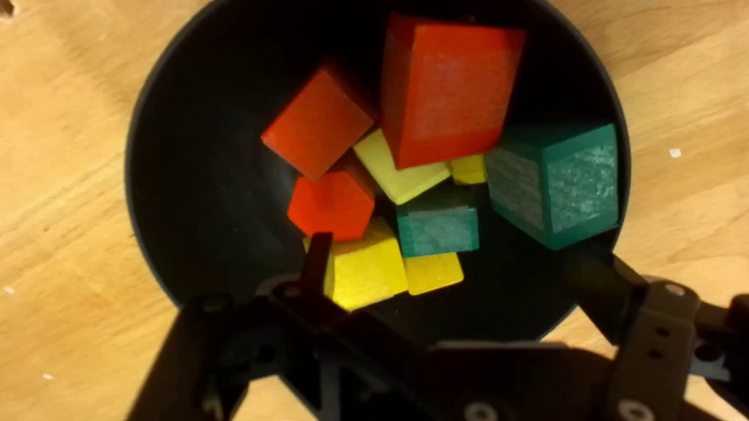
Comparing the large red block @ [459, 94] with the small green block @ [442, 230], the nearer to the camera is the large red block.
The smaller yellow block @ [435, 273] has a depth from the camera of 20.4 cm.
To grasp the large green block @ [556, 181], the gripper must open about 4.7 cm.
